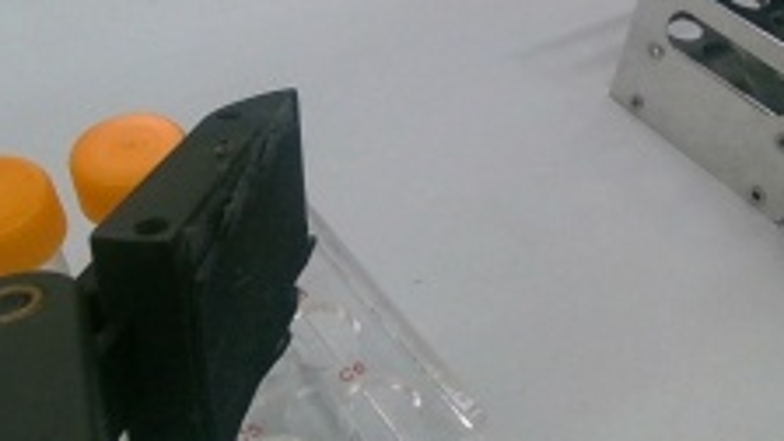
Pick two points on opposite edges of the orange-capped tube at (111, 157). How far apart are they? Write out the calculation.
Real size ~ 1.9 cm
Endpoints: (77, 192), (151, 117)
Apparent size = sqrt((151 - 77)**2 + (192 - 117)**2) = 105 px
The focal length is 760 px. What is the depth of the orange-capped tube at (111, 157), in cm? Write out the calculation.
Depth = focal length * real size / apparent size = 760 * 1.9 / 105 = 13.8 cm
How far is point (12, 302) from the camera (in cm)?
6.3
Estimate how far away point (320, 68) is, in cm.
36.1
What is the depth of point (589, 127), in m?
0.354
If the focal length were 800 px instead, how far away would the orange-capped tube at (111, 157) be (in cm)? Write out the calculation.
Depth = focal length * real size / apparent size = 800 * 1.9 / 105 = 14.5 cm
